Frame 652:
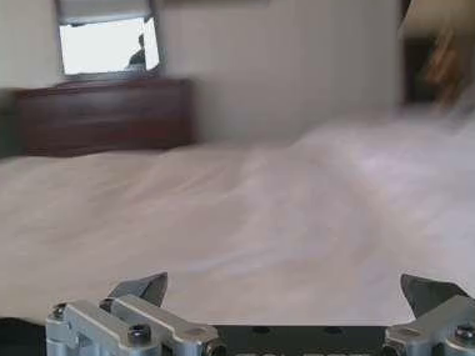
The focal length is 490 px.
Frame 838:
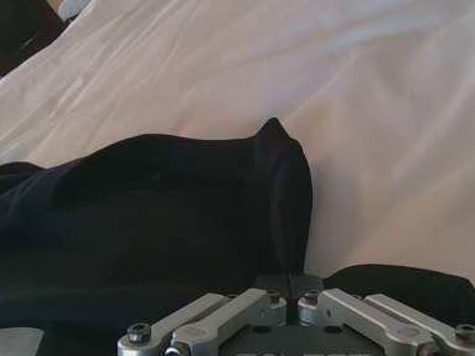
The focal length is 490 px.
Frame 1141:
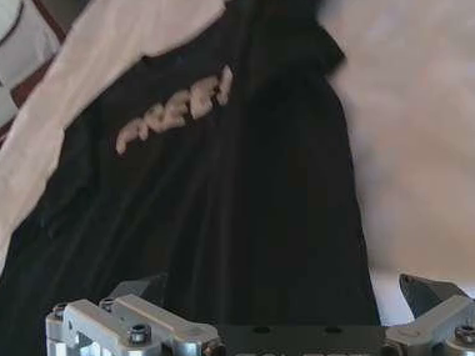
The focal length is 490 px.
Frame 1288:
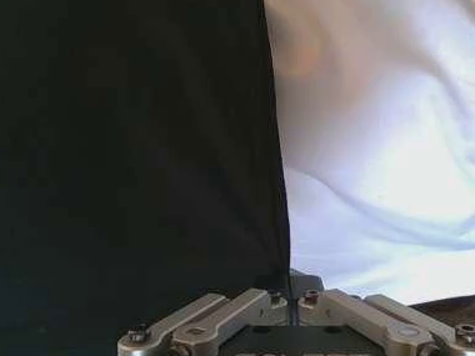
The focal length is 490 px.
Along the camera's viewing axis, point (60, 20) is 32 cm out.
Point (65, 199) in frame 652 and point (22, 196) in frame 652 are 12 cm apart.
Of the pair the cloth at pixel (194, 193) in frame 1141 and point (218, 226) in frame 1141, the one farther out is the cloth at pixel (194, 193) in frame 1141.
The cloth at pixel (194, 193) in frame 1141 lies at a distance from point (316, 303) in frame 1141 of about 18 cm.
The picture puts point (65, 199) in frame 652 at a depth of 110 cm.
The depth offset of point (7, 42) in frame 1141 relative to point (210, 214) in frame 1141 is 328 cm.
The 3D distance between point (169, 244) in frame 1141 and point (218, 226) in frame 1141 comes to 6 cm.
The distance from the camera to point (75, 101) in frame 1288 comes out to 32 cm.
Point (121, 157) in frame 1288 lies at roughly 31 cm from the camera.
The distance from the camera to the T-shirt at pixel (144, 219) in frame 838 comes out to 27 cm.
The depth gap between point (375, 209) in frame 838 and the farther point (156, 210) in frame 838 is 5 cm.
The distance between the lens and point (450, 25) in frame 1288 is 23 cm.
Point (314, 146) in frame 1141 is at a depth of 37 cm.
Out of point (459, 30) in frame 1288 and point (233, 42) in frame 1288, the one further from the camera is point (233, 42) in frame 1288.
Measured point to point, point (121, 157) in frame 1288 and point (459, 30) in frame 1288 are 20 cm apart.
